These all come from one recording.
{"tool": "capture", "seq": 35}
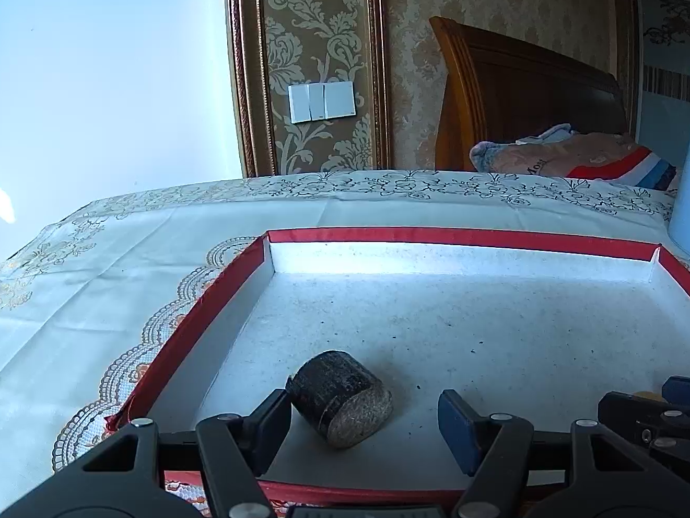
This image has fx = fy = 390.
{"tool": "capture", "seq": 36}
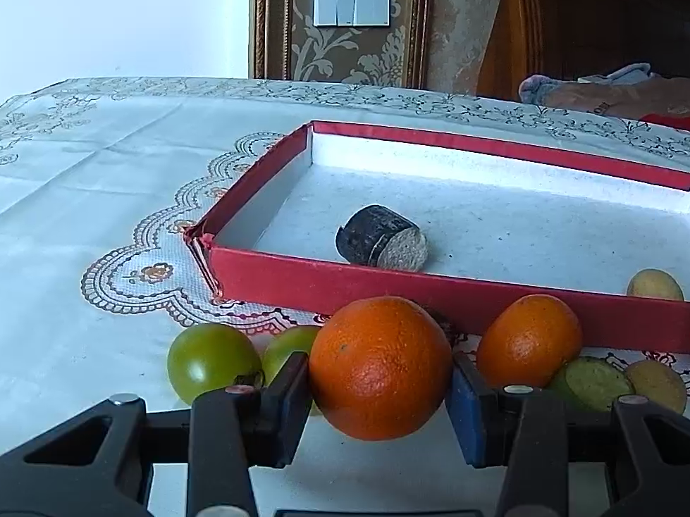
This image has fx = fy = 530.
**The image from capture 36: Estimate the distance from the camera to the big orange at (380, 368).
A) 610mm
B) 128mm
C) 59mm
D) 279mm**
B) 128mm

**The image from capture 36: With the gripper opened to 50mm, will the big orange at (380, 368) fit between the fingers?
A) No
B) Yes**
B) Yes

